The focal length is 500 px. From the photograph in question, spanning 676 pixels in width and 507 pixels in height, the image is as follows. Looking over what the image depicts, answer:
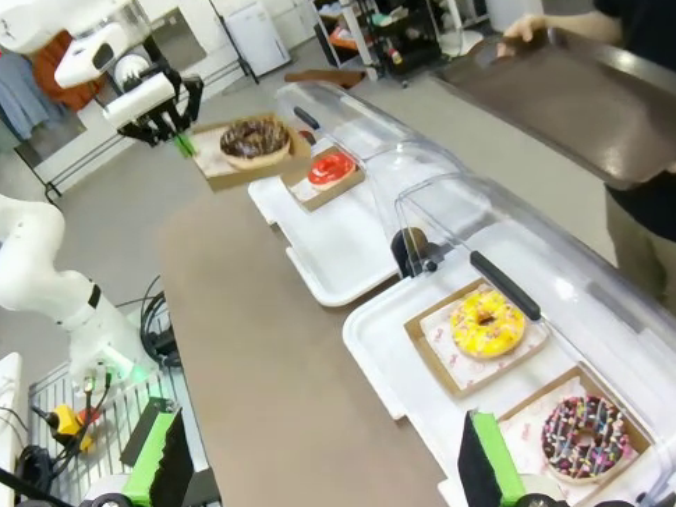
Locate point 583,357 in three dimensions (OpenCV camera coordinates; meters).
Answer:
(0.193, 0.078, 0.358)

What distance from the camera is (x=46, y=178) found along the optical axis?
3.760 metres

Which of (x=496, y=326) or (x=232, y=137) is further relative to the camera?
(x=232, y=137)

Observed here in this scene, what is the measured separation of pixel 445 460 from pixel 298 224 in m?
0.523

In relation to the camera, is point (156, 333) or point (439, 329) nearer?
point (439, 329)

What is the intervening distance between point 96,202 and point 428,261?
11.216 ft

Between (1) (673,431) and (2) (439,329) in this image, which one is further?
(2) (439,329)

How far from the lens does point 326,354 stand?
695 mm

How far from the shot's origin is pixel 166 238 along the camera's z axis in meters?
1.073

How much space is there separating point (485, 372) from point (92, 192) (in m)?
3.799

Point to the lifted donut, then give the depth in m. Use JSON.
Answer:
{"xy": [255, 138], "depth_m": 0.637}

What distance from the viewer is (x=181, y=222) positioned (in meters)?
1.096

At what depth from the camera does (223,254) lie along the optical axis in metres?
0.949

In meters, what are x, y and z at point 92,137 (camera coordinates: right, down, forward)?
(-2.028, -1.000, 3.814)

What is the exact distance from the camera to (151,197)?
3.161 metres

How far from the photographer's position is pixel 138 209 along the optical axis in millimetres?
3103

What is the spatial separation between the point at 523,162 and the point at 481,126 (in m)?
0.396

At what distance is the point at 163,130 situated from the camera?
60.1 cm
